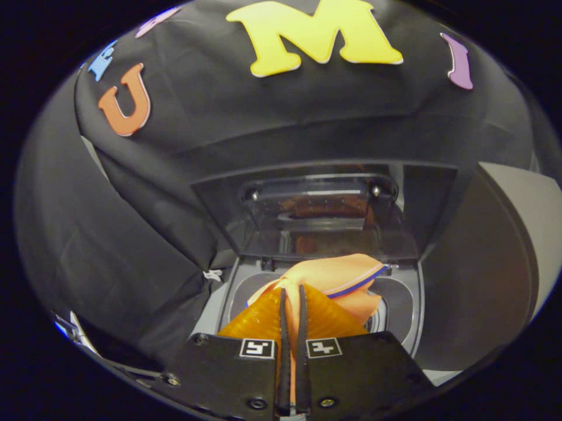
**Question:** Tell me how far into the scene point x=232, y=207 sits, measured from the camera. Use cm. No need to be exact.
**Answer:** 26cm

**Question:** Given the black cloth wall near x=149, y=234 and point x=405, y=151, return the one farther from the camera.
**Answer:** The black cloth wall near x=149, y=234

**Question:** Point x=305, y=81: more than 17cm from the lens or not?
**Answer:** Yep

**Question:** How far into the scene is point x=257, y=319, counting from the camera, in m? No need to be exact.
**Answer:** 0.09m

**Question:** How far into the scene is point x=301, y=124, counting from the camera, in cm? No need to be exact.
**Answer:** 43cm

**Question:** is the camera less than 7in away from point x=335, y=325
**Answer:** Yep

